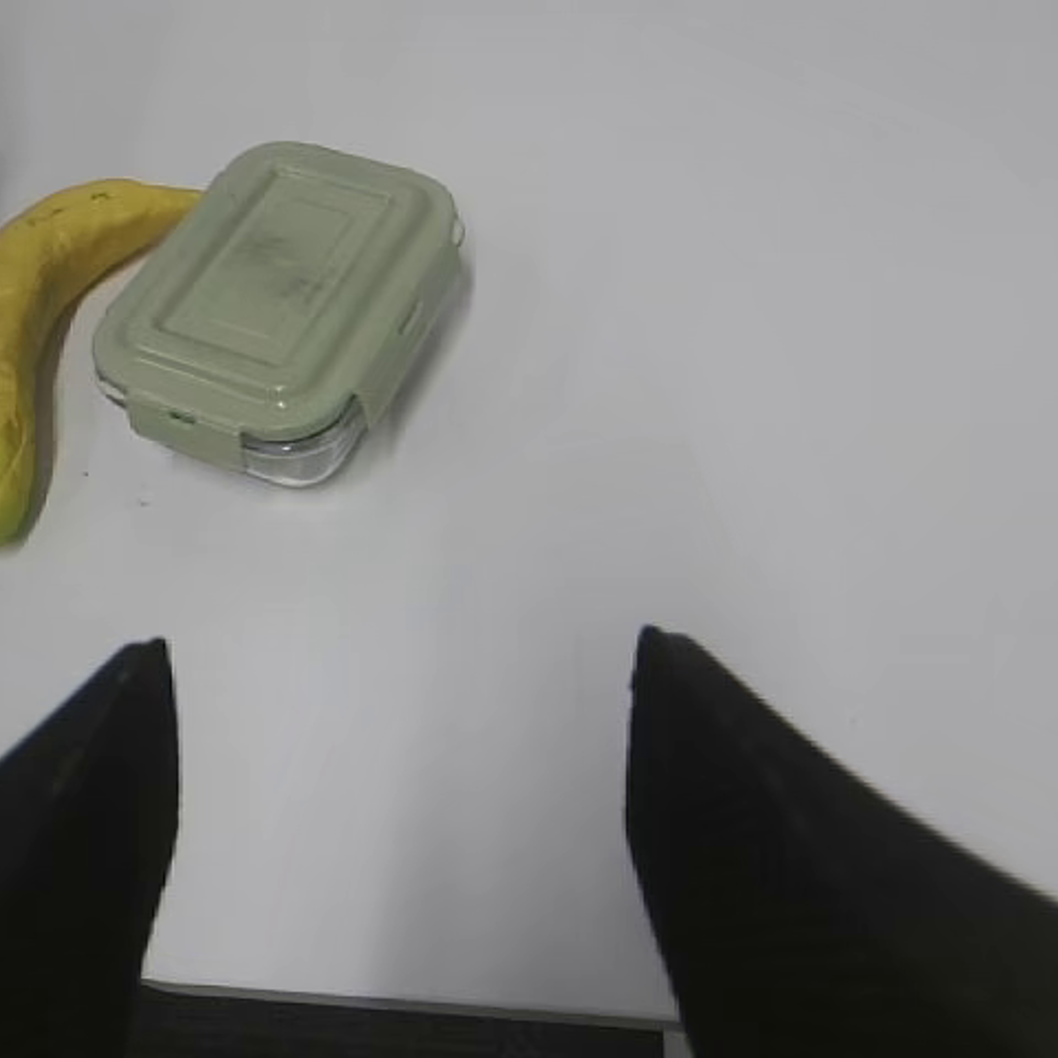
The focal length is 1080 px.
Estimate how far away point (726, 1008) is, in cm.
9.2
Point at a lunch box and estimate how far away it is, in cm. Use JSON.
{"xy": [285, 300], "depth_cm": 39.7}
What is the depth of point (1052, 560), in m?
0.40
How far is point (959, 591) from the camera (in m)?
0.39
